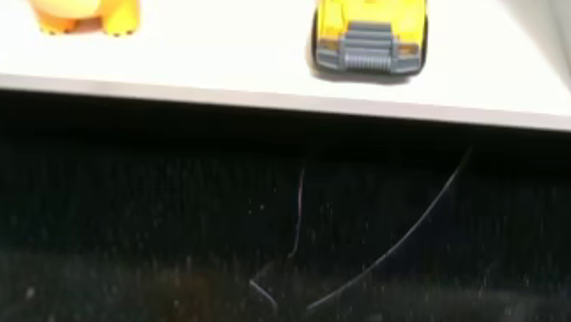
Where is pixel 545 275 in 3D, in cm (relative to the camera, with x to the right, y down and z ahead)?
(15.9, 7.0, 33.1)

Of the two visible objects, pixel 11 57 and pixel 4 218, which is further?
pixel 4 218

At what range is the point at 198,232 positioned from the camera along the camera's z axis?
374 mm

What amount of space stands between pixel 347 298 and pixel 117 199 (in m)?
0.173

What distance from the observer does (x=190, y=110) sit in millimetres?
471

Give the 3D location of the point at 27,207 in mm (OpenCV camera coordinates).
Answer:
(-169, 32, 398)

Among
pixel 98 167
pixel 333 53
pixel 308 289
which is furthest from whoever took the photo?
pixel 98 167

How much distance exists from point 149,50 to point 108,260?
0.130m

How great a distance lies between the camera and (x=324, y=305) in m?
0.326

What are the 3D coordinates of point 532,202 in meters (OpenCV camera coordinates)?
(0.170, 0.028, 0.376)

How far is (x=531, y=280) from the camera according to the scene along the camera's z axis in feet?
1.080

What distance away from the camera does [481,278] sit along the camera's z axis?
13.10 inches

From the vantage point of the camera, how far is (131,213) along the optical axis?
15.33 inches

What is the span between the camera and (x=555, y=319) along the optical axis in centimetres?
30.8

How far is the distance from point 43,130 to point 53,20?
11.9 cm

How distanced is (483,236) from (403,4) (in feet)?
0.515

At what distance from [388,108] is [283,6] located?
0.393 feet

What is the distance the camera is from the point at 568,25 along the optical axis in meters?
0.342

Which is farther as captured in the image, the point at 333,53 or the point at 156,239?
the point at 156,239

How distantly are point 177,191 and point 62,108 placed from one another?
5.64 inches

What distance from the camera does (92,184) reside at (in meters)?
0.412

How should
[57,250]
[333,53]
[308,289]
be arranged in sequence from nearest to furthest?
[333,53], [308,289], [57,250]
